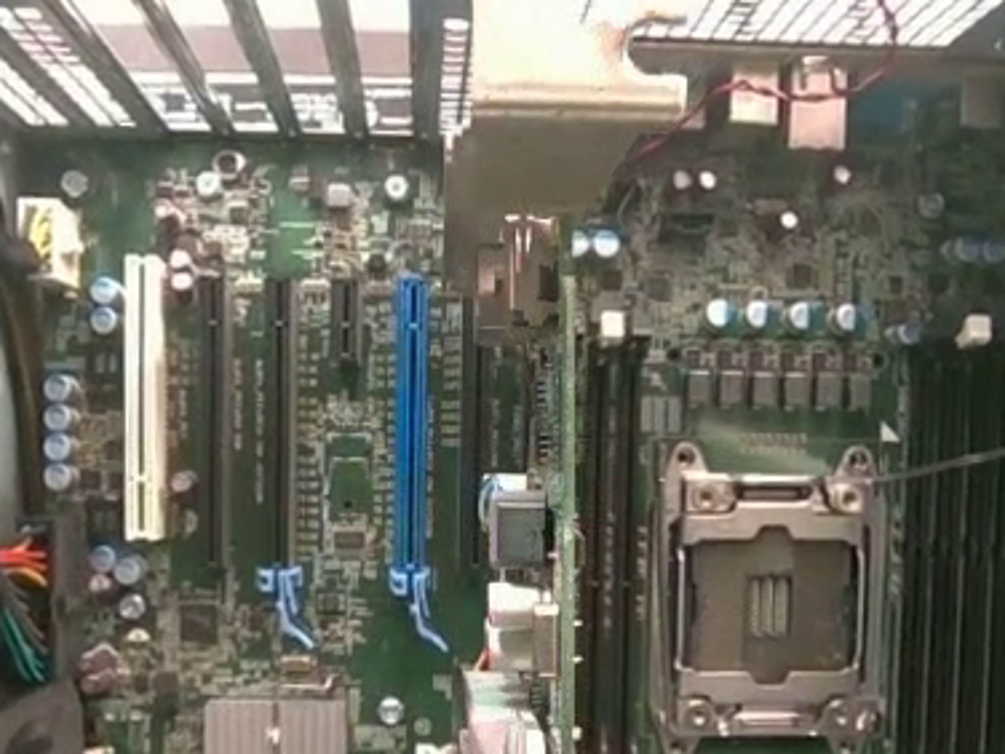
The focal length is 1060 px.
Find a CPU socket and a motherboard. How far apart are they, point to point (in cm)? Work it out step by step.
CPU socket: at (768, 573), depth ≈ 33.7 cm
Motherboard: at (306, 445), depth ≈ 33.2 cm
Difference across the image ≈ 15.3 cm
Depth difference = 33.7 - 33.2 = 0.5 cm
Distance = √(difference across the image² + depth difference²) = √(15.3² + 0.5²) = 15.3 cm
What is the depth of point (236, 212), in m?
0.326
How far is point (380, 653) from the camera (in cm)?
33.7
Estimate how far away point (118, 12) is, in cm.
23.6
